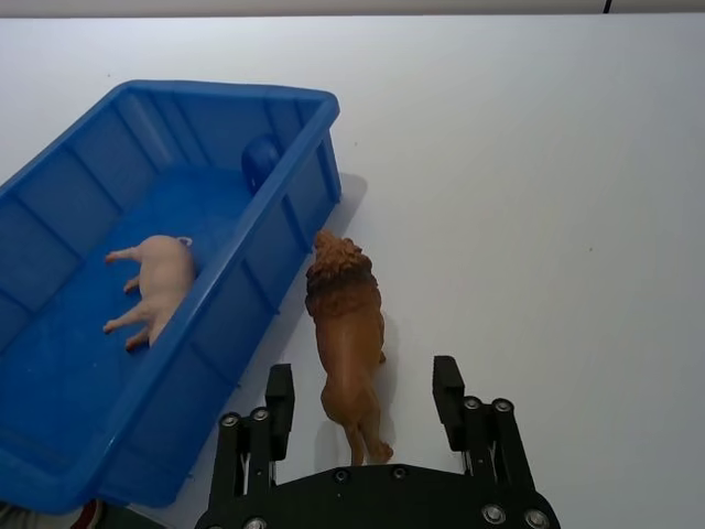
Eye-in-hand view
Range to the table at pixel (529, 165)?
roughly 299 millimeters

